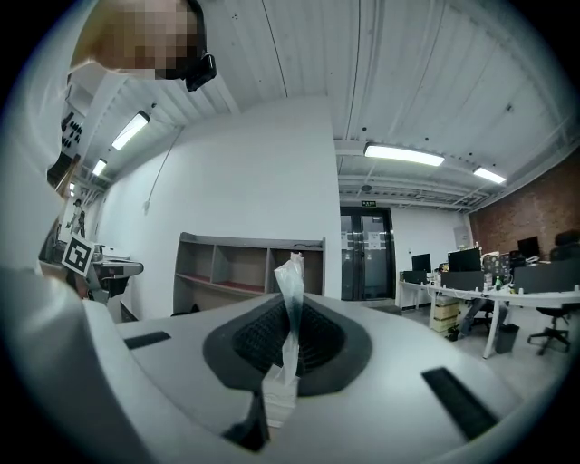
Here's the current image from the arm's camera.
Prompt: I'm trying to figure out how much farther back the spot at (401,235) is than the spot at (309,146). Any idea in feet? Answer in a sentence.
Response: Behind the spot at (309,146), at a greater camera distance, sits the spot at (401,235), by 7.3ft.

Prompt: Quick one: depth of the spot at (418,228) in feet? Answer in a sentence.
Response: In this image, the depth of the spot at (418,228) is roughly 10.1ft.

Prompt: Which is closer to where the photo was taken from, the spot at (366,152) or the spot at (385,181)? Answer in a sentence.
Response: In the comparison between the spot at (366,152) and the spot at (385,181), the closer to the camera is the spot at (366,152).

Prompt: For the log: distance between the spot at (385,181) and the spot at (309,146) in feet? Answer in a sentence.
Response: As the crow flies, the spot at (385,181) to the spot at (309,146) is 7.6ft.

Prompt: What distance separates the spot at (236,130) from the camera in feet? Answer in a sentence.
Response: The spot at (236,130) appears at a camera distance of 3.7ft.

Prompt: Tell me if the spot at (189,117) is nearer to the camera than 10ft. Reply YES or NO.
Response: YES

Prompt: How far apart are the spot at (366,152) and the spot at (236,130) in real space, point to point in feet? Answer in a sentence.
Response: Measured point to point, the spot at (366,152) and the spot at (236,130) are 4.8ft apart.

